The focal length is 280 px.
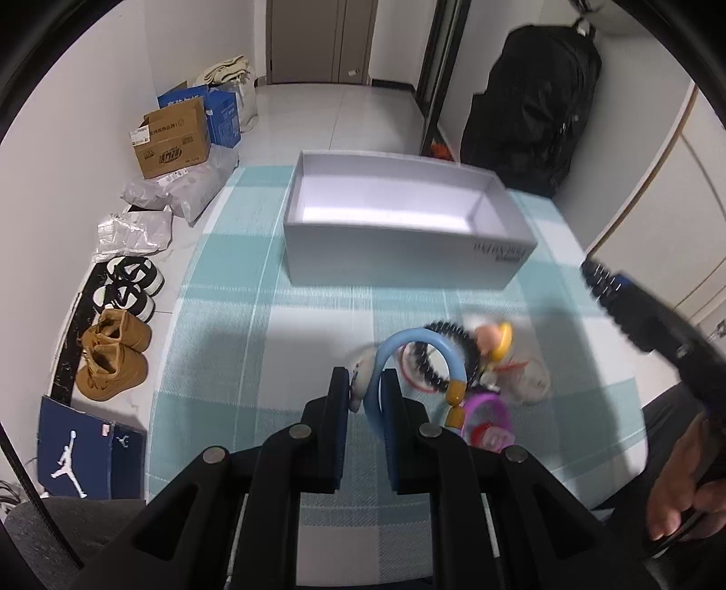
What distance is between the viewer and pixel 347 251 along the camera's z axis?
177 millimetres

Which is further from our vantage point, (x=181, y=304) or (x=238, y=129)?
(x=238, y=129)

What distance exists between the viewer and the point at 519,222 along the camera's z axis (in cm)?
19.5

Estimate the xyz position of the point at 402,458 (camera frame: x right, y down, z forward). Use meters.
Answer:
(0.011, 0.042, 0.070)

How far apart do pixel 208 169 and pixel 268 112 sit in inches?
34.74

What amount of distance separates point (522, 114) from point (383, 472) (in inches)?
21.38

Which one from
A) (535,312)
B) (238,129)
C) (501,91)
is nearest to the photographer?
(535,312)

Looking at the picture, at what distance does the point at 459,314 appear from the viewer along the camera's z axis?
0.210 m

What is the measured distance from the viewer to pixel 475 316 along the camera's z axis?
21.1 centimetres

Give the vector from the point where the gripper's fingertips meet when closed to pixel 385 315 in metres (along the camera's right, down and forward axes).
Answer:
(0.017, -0.030, 0.072)

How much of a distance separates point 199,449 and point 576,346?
31.2cm

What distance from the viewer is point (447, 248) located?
0.177 meters

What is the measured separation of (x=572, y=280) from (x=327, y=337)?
270 mm

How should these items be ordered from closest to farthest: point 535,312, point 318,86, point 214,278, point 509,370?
1. point 509,370
2. point 214,278
3. point 535,312
4. point 318,86

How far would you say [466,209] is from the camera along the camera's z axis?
25.9 cm

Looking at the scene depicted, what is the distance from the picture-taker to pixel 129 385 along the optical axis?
487mm

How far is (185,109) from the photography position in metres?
0.624

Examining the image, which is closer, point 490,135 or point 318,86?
point 490,135

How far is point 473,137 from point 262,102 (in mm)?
1657

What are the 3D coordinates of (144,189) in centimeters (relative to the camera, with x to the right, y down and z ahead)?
(-76.2, -41.9, 68.9)

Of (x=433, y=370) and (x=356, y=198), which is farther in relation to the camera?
(x=356, y=198)

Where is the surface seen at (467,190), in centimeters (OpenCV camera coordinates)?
(10.2, -11.6, 24.1)

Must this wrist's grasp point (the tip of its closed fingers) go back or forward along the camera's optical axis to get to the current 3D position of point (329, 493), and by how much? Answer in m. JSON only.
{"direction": "back", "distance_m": 0.066}

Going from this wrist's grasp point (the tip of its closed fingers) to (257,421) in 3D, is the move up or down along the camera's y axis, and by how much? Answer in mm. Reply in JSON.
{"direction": "down", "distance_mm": 33}

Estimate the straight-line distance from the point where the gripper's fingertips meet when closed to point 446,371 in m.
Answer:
0.077

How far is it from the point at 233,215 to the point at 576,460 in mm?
374

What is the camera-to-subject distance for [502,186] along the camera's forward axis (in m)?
0.214
